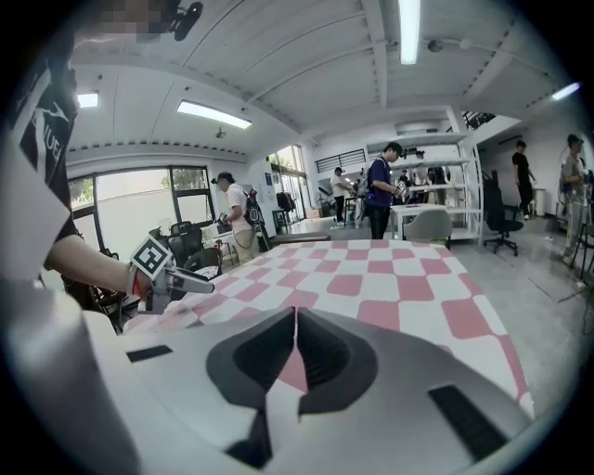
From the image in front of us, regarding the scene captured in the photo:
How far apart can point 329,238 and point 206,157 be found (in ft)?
11.887

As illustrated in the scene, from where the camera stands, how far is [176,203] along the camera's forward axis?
2.534 m

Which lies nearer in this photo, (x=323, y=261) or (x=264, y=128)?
(x=323, y=261)

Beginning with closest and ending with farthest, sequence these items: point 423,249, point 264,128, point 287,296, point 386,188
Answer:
1. point 287,296
2. point 423,249
3. point 386,188
4. point 264,128

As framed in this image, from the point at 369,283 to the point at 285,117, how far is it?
3.328 meters

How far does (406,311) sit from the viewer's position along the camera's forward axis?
0.563 ft

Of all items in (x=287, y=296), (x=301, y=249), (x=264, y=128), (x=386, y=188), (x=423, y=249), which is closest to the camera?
(x=287, y=296)

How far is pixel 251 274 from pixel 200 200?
146.72 inches

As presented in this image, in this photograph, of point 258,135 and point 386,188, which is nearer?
point 386,188

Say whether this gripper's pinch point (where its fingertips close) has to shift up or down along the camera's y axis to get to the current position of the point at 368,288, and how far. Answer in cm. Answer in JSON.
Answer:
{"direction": "down", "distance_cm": 4.5}

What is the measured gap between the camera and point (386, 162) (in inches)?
58.81

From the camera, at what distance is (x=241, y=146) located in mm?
3164

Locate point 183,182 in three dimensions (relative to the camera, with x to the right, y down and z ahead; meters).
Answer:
(-2.740, -1.365, 2.634)

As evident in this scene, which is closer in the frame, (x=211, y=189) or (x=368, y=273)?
(x=368, y=273)

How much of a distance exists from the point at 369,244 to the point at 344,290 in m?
0.272

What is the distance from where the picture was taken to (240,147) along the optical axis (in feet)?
10.505

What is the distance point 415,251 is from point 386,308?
0.848 ft

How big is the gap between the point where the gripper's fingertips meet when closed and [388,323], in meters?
0.162

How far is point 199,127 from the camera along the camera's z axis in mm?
1894

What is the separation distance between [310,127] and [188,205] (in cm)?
341.2

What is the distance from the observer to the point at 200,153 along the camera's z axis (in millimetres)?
2571

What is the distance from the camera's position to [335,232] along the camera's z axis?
3.298 m

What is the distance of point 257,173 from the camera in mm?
4319

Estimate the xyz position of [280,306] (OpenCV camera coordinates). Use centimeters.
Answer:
(-3.5, 13.1, 25.8)

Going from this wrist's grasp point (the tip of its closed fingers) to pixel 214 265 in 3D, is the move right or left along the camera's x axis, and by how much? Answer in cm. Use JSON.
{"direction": "left", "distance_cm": 108.0}

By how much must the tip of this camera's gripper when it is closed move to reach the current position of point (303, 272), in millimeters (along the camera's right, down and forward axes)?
(22, 39, 279)

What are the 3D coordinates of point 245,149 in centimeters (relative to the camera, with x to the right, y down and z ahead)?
(-150.2, -254.3, 342.1)
